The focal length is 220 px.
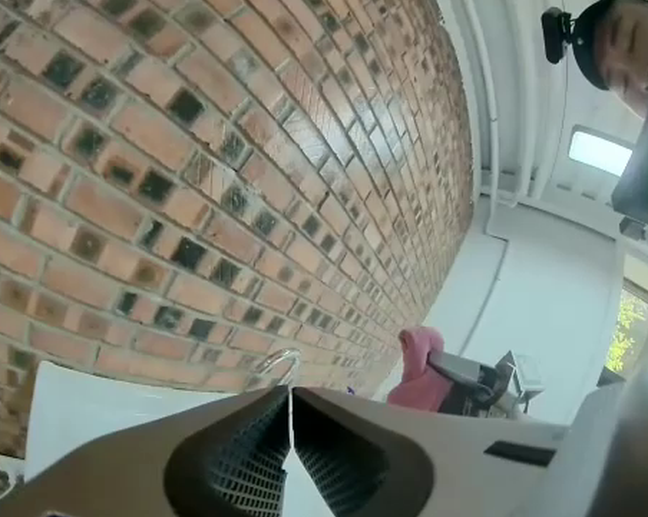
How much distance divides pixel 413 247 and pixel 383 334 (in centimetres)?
47.8

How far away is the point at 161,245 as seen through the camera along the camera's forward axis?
0.923 feet

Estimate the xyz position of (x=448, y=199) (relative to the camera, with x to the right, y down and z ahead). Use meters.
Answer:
(0.711, -0.341, 1.159)

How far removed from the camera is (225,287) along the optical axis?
0.386 metres

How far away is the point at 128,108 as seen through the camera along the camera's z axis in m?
0.190

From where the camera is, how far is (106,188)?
20.4 centimetres

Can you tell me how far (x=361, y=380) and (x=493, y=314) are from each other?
1203 millimetres

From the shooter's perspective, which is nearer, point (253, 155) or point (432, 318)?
point (253, 155)

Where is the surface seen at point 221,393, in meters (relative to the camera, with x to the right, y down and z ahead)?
(-0.259, 0.349, 0.454)

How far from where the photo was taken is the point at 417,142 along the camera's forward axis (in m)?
0.728

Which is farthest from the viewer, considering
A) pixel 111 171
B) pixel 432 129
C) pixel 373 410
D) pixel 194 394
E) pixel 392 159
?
pixel 432 129

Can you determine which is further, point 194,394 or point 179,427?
point 194,394

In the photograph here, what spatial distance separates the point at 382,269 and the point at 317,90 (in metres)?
0.617

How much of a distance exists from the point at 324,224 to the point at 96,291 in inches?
18.61

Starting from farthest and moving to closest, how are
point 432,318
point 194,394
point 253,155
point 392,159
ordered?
point 432,318 > point 392,159 > point 194,394 > point 253,155

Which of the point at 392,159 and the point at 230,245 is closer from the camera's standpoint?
the point at 230,245

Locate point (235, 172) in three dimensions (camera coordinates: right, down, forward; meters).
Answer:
(-0.145, -0.148, 0.334)

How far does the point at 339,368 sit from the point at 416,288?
2.174 ft

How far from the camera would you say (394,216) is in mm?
755

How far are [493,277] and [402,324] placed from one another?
1057mm

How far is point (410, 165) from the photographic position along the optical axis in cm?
73.3

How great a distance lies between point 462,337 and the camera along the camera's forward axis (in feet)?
4.912

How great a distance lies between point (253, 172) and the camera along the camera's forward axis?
355 millimetres
